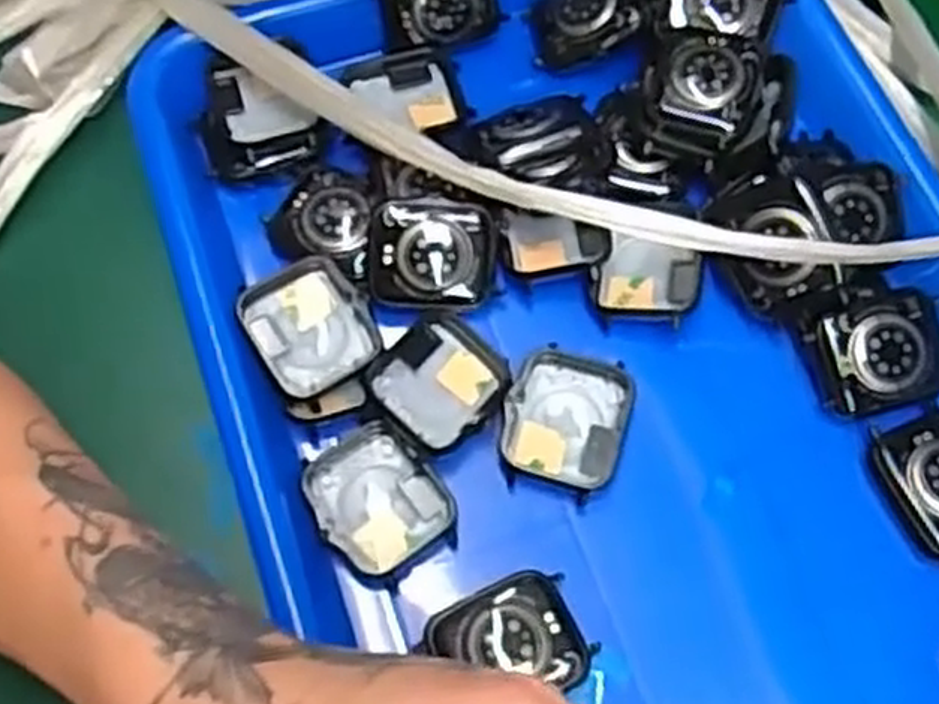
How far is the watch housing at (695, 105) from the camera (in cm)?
39.0
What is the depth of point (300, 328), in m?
0.356
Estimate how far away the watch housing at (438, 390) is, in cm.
35.8
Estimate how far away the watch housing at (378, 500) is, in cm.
34.6
